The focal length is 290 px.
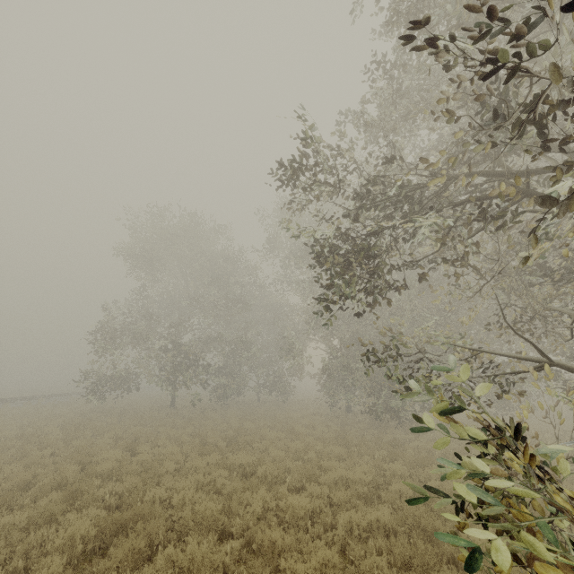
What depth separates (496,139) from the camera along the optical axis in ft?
15.5

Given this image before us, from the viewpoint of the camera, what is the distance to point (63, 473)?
8188 mm

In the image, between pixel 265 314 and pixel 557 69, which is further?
pixel 265 314

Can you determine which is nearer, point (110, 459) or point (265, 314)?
point (110, 459)

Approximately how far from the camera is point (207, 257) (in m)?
26.2

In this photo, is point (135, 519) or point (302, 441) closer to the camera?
point (135, 519)

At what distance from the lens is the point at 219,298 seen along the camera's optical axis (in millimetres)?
21703

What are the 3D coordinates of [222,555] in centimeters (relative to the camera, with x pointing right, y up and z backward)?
(-115, -481, -514)

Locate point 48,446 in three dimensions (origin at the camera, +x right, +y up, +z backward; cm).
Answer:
(-987, -660, -1189)

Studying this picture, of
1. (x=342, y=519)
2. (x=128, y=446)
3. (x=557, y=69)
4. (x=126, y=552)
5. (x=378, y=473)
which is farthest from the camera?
(x=128, y=446)

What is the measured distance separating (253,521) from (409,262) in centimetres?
640

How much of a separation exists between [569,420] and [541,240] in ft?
81.9

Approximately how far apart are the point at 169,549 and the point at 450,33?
307 inches

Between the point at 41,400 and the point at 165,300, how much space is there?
14.3 metres

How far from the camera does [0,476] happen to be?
853cm

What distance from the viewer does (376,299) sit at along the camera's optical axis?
20.9ft

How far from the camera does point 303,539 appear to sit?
18.5 ft

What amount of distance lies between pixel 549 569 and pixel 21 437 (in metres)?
18.4

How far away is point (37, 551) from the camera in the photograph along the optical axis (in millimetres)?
5367

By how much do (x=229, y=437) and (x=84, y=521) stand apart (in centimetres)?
793

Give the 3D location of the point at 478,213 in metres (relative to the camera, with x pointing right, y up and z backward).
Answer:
(2.97, 1.14, -4.46)

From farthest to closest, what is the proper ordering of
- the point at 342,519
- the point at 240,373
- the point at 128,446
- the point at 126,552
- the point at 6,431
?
the point at 240,373 → the point at 6,431 → the point at 128,446 → the point at 342,519 → the point at 126,552

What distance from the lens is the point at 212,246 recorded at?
85.3ft
